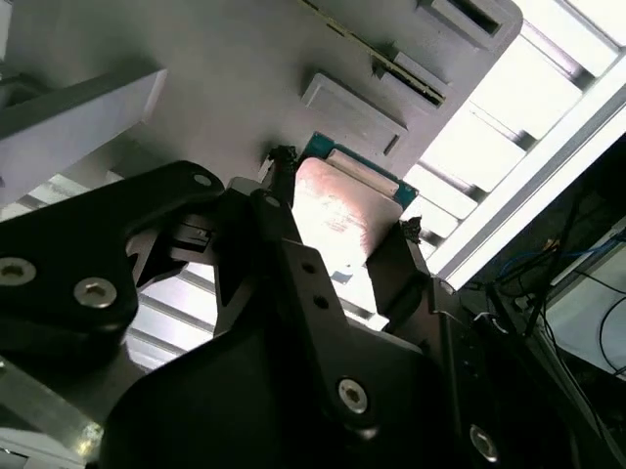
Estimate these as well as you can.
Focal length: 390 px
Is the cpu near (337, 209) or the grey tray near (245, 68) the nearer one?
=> The cpu.
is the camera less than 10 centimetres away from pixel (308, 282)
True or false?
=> True.
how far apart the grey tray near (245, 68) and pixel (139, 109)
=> 5.9 centimetres.
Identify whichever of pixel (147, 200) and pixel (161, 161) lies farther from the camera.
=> Pixel (161, 161).
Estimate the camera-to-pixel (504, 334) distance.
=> 10.6 centimetres.
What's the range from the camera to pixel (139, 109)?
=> 20.0 centimetres.
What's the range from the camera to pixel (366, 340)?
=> 8.4 centimetres.
